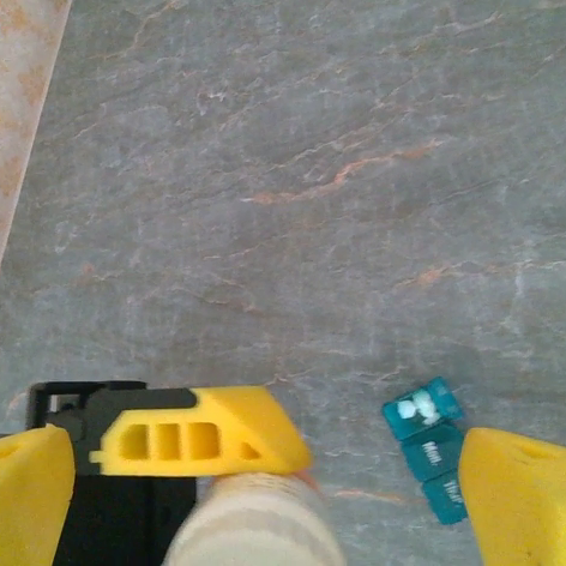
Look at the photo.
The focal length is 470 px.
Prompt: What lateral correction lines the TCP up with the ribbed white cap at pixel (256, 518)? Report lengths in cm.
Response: Relative to the jaws, the side-to-side position of the ribbed white cap at pixel (256, 518) is 0.2 centimeters to the left.

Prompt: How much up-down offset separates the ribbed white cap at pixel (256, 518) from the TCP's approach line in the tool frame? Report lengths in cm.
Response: In the gripper's own frame, the ribbed white cap at pixel (256, 518)'s up/down displacement from the approach line is 1.6 centimeters down.

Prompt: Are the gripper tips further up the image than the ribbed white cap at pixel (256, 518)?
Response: Yes.

